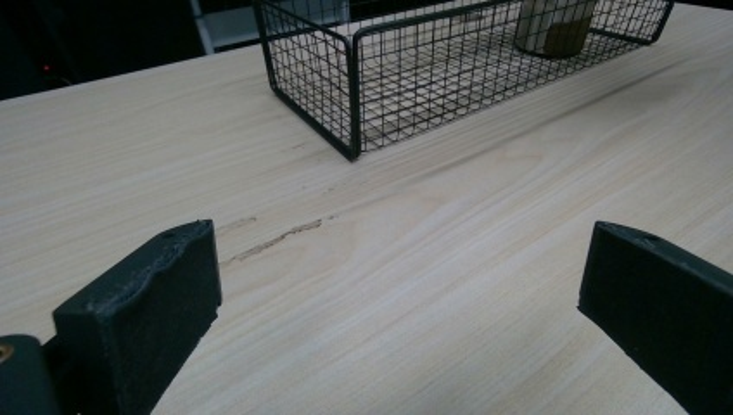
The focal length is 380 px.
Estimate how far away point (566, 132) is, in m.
0.26
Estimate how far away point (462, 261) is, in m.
0.18
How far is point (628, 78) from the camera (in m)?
0.33
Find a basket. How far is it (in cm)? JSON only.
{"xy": [355, 95], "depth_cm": 22.0}
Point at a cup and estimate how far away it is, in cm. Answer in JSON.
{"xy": [554, 21], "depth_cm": 35.1}
